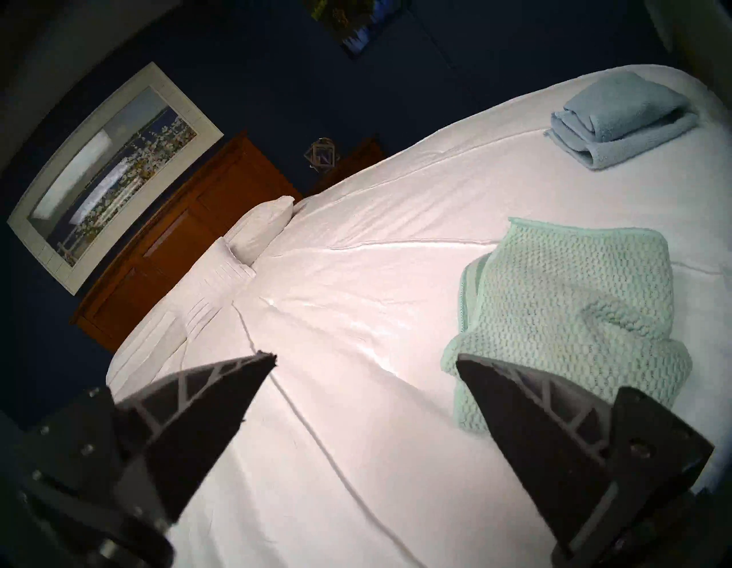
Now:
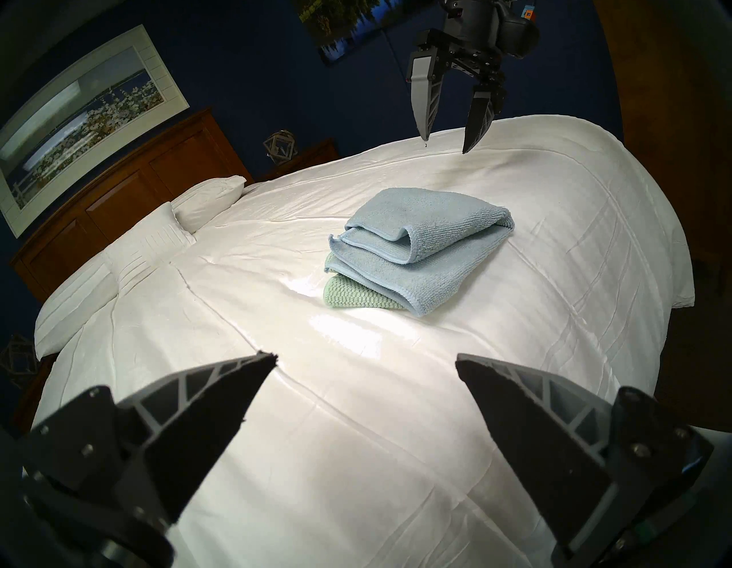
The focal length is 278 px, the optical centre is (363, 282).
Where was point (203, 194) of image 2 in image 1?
[255, 222]
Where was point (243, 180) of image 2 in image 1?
[291, 199]
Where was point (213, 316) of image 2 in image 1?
[284, 404]
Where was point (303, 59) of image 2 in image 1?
[326, 59]
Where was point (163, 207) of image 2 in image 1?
[217, 243]
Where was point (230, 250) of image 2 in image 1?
[290, 292]
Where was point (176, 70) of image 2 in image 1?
[201, 100]
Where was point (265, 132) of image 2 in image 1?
[304, 144]
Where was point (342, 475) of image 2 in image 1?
out of view
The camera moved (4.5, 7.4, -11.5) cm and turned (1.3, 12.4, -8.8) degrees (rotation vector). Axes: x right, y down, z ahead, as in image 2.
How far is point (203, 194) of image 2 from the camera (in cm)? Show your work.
In image 1: (255, 222)
Lens distortion: too large to triangulate
Depth ≈ 122.9 cm
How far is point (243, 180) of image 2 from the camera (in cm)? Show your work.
In image 1: (291, 199)
Lens distortion: small
With the camera's turn undone = (291, 199) rotated by (-1.3, -12.4, 8.8) degrees = (238, 184)
Parallax in x = 238 - 243 = -5 px, too small to triangulate
Depth ≈ 129.6 cm
